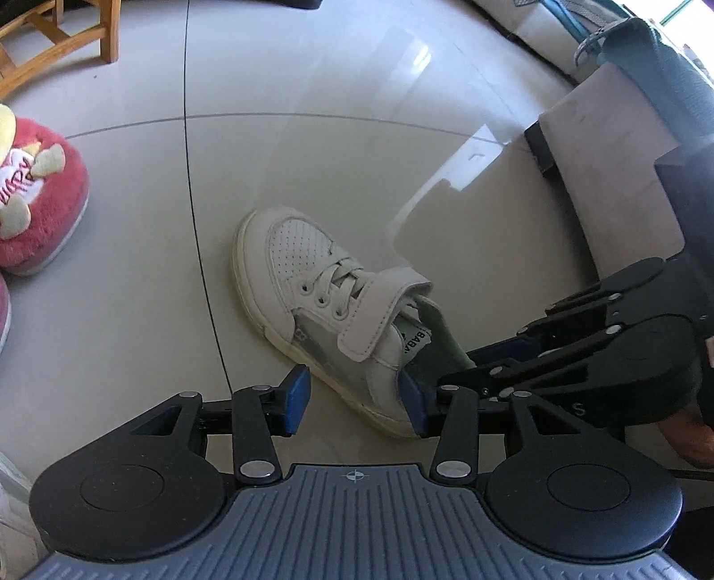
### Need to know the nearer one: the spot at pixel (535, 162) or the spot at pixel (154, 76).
The spot at pixel (154, 76).

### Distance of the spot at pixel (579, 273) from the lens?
Approximately 430 mm.

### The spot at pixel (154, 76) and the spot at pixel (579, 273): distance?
Approximately 607 mm.

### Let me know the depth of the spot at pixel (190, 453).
Approximately 61 mm.

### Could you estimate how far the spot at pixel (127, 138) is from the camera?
Approximately 209 mm.

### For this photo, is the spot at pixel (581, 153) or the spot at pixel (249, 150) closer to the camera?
The spot at pixel (249, 150).

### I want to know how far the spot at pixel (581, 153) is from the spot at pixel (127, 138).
Approximately 582 mm.

